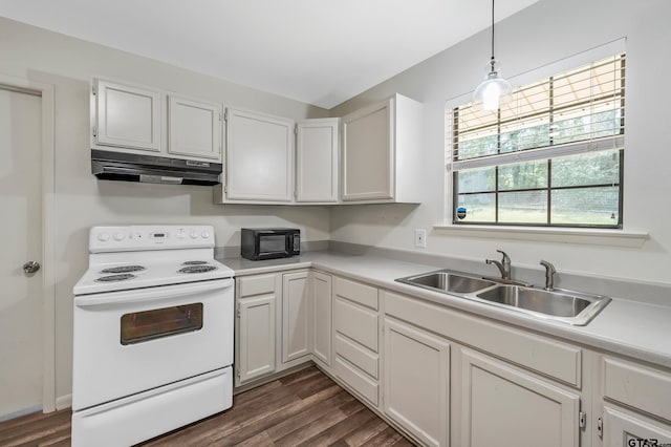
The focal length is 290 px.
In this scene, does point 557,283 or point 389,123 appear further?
point 389,123

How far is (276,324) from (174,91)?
6.42 feet

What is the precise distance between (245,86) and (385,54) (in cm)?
129

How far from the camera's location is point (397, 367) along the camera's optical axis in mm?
1655

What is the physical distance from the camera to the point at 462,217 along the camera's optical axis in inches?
81.1

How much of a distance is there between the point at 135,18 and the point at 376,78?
174 centimetres

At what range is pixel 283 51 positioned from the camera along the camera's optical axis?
2129 mm

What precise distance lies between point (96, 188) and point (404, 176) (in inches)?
85.2

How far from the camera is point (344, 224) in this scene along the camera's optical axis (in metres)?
3.00

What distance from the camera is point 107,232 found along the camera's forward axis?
77.2 inches

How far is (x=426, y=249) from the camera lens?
221cm

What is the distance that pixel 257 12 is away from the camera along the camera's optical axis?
67.2 inches

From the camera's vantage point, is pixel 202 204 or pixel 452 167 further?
pixel 202 204

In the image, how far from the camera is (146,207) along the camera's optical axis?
2.21 m

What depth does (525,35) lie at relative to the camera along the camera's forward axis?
1.67 meters

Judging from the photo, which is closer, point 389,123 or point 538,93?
point 538,93

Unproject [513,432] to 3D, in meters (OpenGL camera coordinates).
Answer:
(0.72, -0.85, -1.18)

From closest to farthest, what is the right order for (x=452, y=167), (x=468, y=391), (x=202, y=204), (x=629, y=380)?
1. (x=629, y=380)
2. (x=468, y=391)
3. (x=452, y=167)
4. (x=202, y=204)

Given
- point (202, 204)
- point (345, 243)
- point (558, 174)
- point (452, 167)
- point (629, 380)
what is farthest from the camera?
point (345, 243)

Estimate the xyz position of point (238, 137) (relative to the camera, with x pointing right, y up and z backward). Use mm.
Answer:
(-774, 682, -2322)

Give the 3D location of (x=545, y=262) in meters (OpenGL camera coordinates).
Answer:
(1.09, -0.20, -1.50)

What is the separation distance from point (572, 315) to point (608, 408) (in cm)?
55

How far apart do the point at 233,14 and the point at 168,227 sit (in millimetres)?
1493
